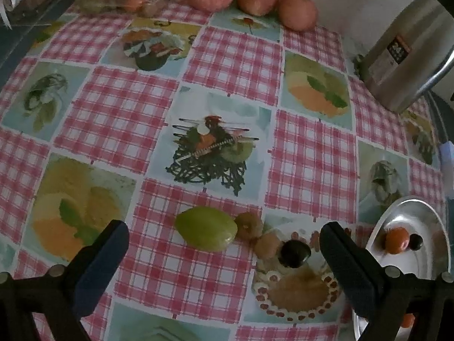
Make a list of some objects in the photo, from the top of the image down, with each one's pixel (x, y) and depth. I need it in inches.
1. small brown fruit: [249, 224], 7.6 in
2. green oval fruit: [206, 228], 7.0 in
3. small brown fruit: [267, 246], 7.6 in
4. dark purple round fruit: [293, 253], 7.5 in

